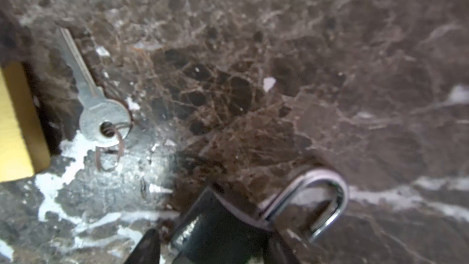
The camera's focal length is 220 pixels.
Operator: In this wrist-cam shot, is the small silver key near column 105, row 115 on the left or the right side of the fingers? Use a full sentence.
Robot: To grasp the small silver key near column 105, row 115, the jaws have to slide left.
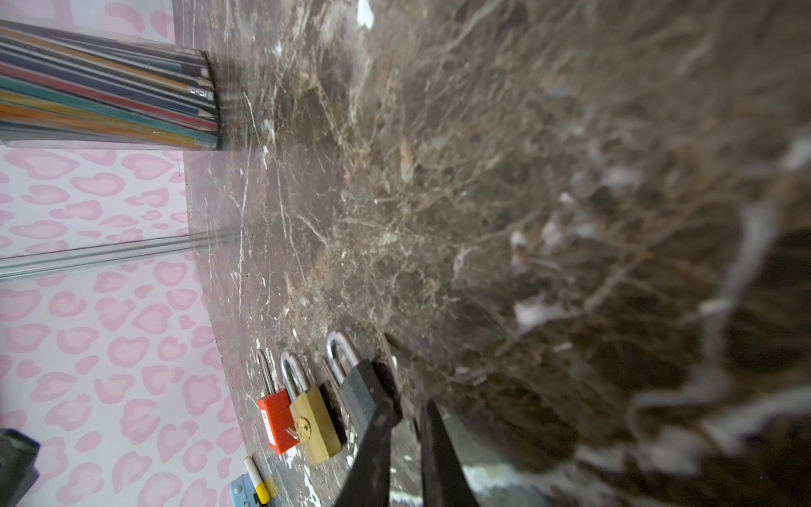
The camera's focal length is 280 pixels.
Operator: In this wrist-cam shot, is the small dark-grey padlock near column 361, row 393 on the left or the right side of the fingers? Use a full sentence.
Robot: To grasp the small dark-grey padlock near column 361, row 393, the jaws have to slide left.
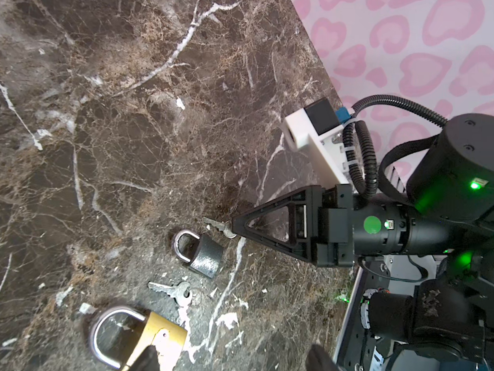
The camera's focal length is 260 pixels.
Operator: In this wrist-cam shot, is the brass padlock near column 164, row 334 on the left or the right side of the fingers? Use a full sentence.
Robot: To grasp the brass padlock near column 164, row 334, the jaws have to slide left.
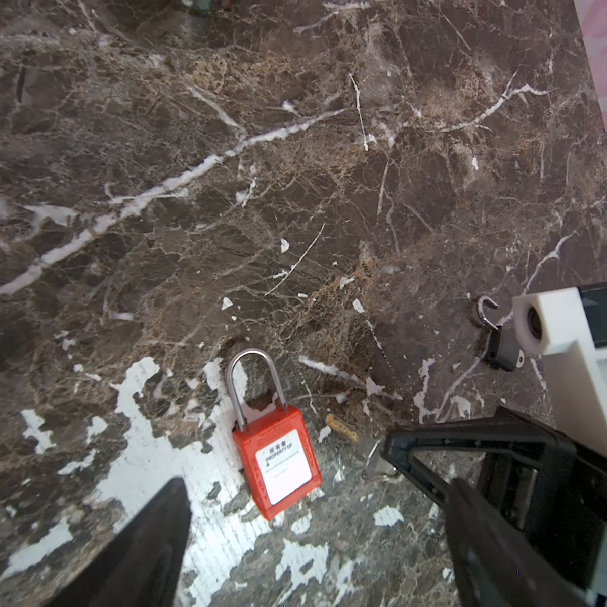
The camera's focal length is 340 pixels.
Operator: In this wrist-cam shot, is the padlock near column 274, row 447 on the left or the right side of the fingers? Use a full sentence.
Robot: To grasp the padlock near column 274, row 447, the jaws have to slide left.
